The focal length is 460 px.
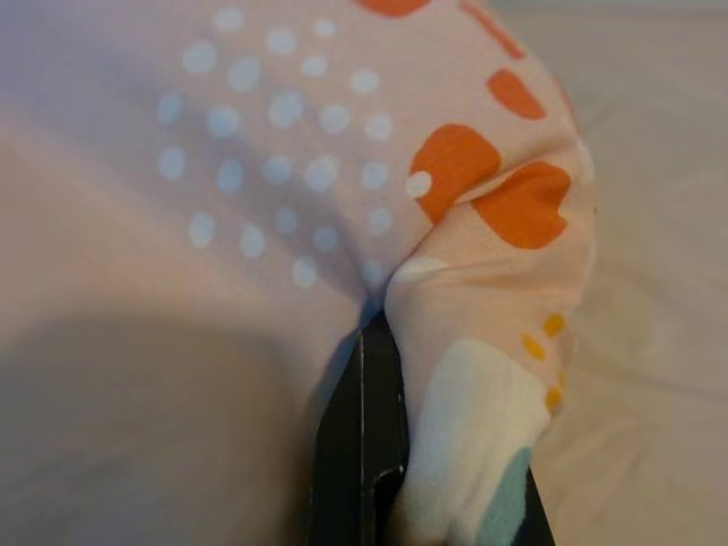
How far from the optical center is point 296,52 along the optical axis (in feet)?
0.290

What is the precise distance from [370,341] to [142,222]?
0.050 m

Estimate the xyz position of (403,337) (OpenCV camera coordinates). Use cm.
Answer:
(0.7, 1.3, 8.4)

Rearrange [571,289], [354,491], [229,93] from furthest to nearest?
[571,289], [229,93], [354,491]

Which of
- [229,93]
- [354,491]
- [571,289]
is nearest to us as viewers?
[354,491]

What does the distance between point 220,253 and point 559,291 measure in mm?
76

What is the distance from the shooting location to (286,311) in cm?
9.5

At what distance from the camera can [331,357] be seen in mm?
98

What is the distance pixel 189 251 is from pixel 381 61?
0.176 ft

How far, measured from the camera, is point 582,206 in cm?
11.1

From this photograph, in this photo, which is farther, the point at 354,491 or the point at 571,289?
the point at 571,289

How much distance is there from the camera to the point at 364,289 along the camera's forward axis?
0.098 m

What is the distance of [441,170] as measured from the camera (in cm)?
9.3

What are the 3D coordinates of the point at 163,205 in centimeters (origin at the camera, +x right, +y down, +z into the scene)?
(-4.0, -1.2, 9.0)

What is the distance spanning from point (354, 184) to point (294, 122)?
0.64 inches

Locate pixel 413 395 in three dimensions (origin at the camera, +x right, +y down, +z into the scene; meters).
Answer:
(0.007, 0.020, 0.073)

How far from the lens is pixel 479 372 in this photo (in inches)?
2.71

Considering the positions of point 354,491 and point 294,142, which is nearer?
point 354,491

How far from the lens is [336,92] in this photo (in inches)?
3.45

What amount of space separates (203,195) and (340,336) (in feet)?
0.131

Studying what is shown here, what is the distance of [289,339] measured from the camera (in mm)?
95

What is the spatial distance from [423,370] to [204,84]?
0.066m
